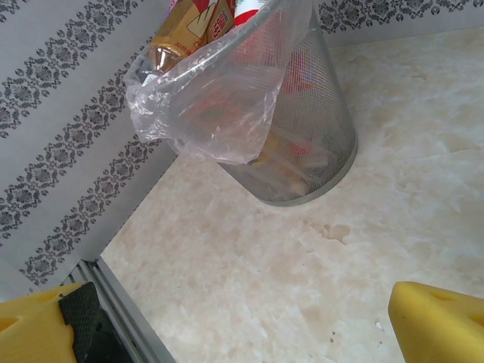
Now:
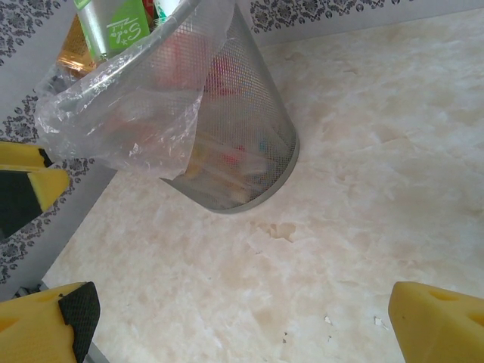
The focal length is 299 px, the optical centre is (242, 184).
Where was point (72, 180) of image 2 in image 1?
[133, 166]
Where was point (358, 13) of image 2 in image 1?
[432, 17]
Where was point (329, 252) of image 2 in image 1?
[384, 259]
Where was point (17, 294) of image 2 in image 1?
[78, 265]
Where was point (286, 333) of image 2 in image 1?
[334, 333]
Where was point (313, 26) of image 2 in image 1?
[381, 29]
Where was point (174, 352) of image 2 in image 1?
[220, 336]
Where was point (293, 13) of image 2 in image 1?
[360, 15]
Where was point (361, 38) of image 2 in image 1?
[434, 43]
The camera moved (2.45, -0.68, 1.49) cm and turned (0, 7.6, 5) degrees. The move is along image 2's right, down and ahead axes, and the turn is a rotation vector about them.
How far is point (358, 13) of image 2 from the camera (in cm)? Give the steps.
Match in image 1: (432, 17)
Lens distortion: small
Corrected for the turn = (432, 17) rotated by (0, -7.6, -5) degrees = (367, 15)
Parallax in x = 367 - 358 = 9 px, too small to triangulate
Depth ≈ 53.9 cm
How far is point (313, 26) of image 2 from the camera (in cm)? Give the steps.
Match in image 1: (381, 29)
Lens distortion: small
Corrected for the turn = (381, 29) rotated by (0, -7.6, -5) degrees = (322, 27)
Parallax in x = 322 - 313 = 9 px, too small to triangulate
Depth ≈ 60.2 cm
